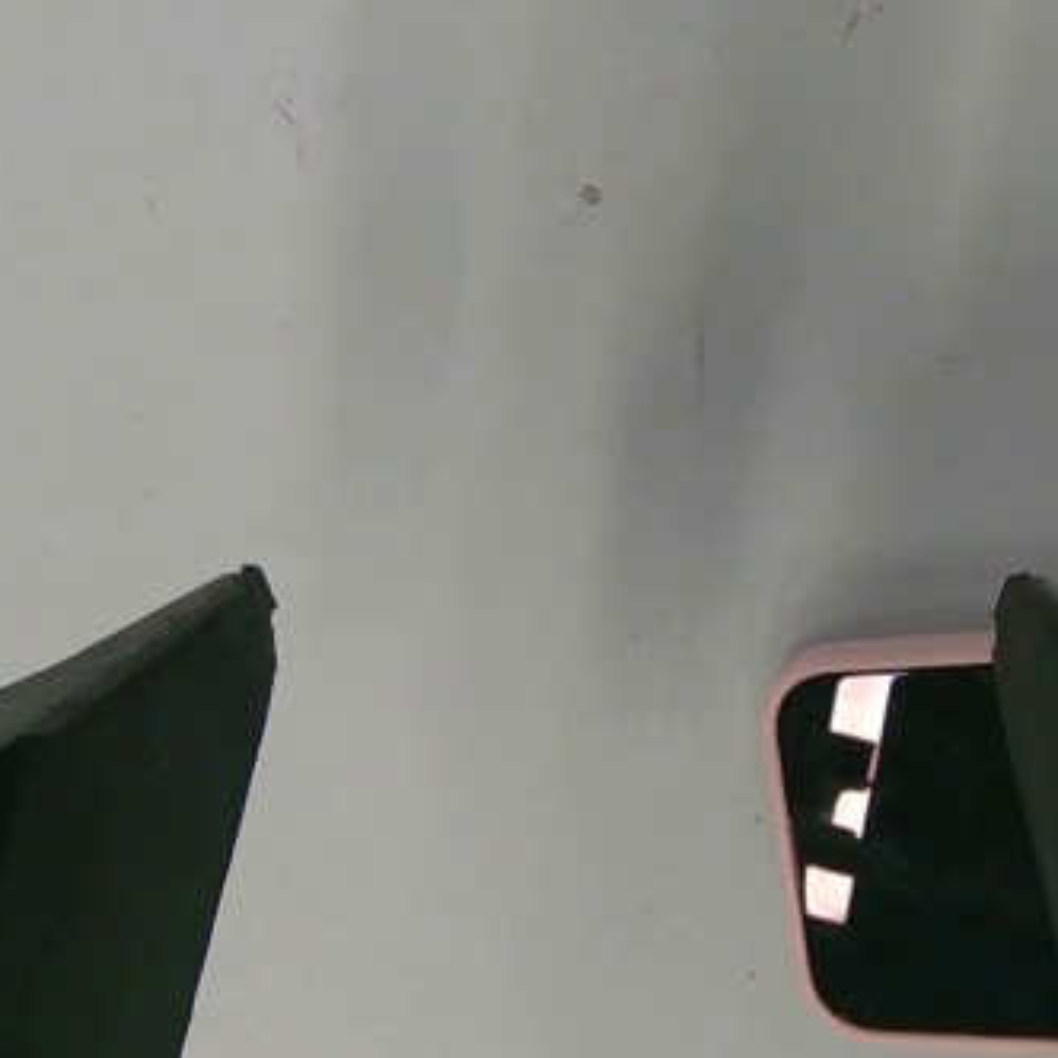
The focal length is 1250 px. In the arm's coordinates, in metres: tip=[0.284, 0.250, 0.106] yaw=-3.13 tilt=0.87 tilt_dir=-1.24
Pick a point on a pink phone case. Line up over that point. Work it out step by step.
Pink phone case: at (900, 651)
Spot straight below the gripper: (810, 516)
Gap right in the image ≈ 0.018 m
Gap up in the image ≈ -0.023 m
Image right, in the arm's axes = (cos(yaw), sin(yaw)) = (cos(-3.13), sin(-3.13)) = (-1.000, -0.012)
Image up, in the arm's axes = (-sin(yaw), cos(yaw)) = (0.012, -1.000)
Move = gap right × image right + gap up × image up = 0.018 × (-1.000, -0.012) + (-0.023) × (0.012, -1.000) = (-0.018, 0.023) m
Goal = tip + move = (0.284, 0.250) + (-0.018, 0.023) = (0.266, 0.273) m
Distance to move = √((-0.018)² + 0.023²) = 0.029 m
Lined up to begin with (within 0.02 m)? 0.029 ≥ 0.02, so no
